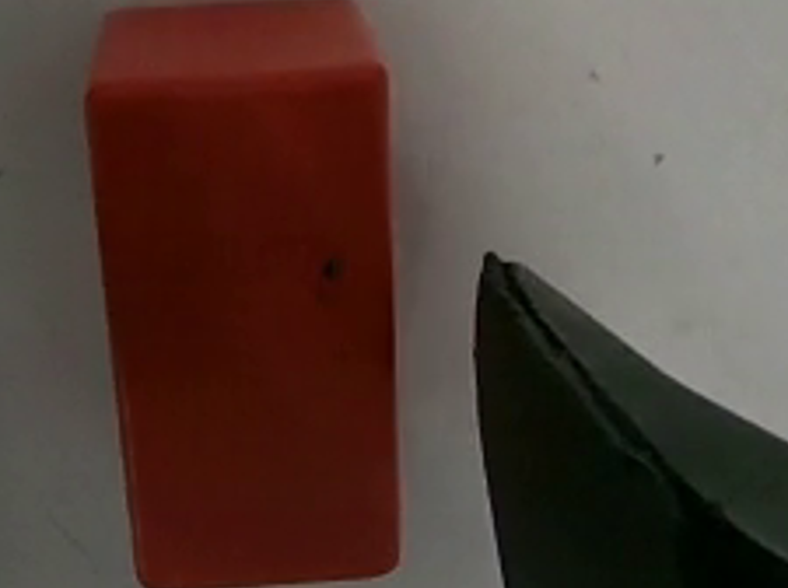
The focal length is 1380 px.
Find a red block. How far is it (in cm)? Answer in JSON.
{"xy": [239, 117], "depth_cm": 13.2}
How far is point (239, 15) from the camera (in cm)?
15.4
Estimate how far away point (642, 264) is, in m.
0.173
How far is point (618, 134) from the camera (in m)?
0.167
